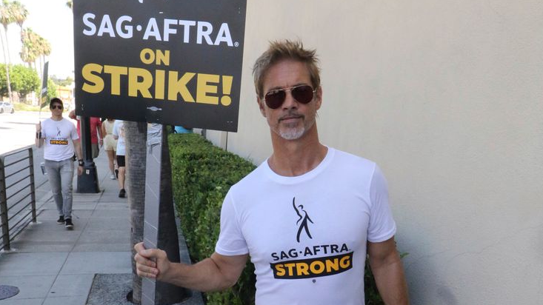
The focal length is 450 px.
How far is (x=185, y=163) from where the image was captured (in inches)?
256

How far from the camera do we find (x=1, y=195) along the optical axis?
633 centimetres

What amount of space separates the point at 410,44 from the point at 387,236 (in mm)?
1678

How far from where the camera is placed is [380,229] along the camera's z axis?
182cm

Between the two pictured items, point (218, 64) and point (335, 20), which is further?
point (335, 20)

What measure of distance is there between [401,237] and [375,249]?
4.24 feet

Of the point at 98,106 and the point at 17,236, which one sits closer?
the point at 98,106

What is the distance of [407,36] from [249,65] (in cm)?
640

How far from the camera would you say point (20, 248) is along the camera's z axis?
639 cm

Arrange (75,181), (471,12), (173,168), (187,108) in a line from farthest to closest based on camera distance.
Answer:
(75,181) → (173,168) → (187,108) → (471,12)

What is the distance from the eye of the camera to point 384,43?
3417 millimetres

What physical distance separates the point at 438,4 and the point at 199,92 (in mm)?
1626

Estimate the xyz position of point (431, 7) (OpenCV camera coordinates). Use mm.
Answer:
(993, -899, 2800)

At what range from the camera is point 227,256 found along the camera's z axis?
2.02m

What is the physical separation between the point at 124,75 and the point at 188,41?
0.50 meters

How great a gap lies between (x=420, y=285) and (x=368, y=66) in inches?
69.7

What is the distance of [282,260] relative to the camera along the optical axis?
70.8 inches

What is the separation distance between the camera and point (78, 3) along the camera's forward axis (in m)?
3.13

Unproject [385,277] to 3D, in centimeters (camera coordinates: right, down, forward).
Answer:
(48, 53, 191)

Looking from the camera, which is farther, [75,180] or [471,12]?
[75,180]

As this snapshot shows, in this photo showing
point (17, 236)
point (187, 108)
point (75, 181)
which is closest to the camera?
point (187, 108)

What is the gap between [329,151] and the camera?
193 cm

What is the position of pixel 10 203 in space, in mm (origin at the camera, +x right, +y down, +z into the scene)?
(-5518, 1074, 9520)
